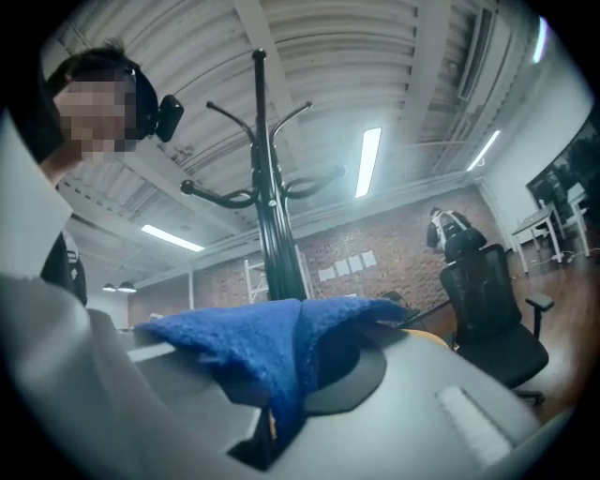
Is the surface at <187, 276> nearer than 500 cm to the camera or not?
yes
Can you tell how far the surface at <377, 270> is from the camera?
about 260.1 cm
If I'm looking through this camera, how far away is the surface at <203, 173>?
about 172.2 cm
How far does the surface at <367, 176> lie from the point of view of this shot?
about 176.5 cm
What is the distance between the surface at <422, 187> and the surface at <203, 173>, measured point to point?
about 434.7 cm
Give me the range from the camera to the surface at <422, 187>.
about 263.7 cm
